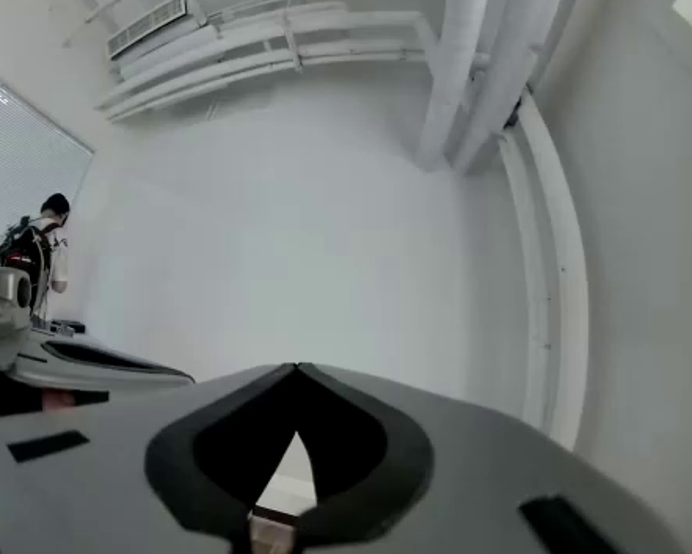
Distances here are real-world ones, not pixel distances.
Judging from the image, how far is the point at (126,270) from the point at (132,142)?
About 1.46 metres
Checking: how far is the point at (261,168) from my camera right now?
About 1.32 metres
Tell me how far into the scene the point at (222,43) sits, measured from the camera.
About 0.93 metres
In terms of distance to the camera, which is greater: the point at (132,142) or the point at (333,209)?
The point at (132,142)
